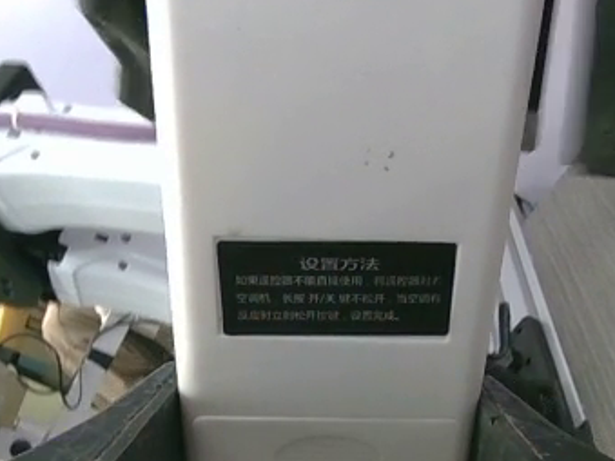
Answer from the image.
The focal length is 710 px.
**Tell me the distance from the camera to the surface at (191, 126).
A. 103 millimetres B. 219 millimetres**
A. 103 millimetres

**Of the surface at (579, 405) and the remote control at (340, 78), which lies nearer to the camera?
A. the remote control at (340, 78) B. the surface at (579, 405)**
A. the remote control at (340, 78)

**Which one is more distant from the lens: the surface at (332, 420) or the surface at (13, 294)?
A. the surface at (13, 294) B. the surface at (332, 420)**
A. the surface at (13, 294)

**What's the distance from my viewpoint to the surface at (283, 62)?
A. 23 millimetres B. 99 millimetres C. 48 millimetres**
B. 99 millimetres

**Determine the distance from the surface at (579, 405) to the remote control at (340, 78).
A. 869 millimetres B. 411 millimetres**
B. 411 millimetres

**The surface at (283, 62) is how far from the surface at (474, 118)?
A. 61 millimetres B. 292 millimetres C. 28 millimetres D. 133 millimetres**
C. 28 millimetres

**distance from camera to the surface at (474, 118)?
A. 13 millimetres B. 26 millimetres C. 101 millimetres D. 52 millimetres**
C. 101 millimetres

**What's the depth of the surface at (595, 187) in this frame?
A. 970 millimetres B. 339 millimetres C. 573 millimetres**
C. 573 millimetres

